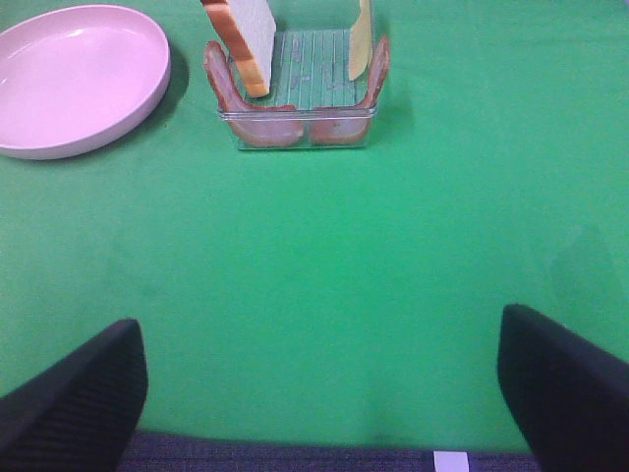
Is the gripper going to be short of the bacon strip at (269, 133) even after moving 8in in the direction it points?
Yes.

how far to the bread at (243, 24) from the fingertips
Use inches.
About 14.6in from the bread at (243, 24).

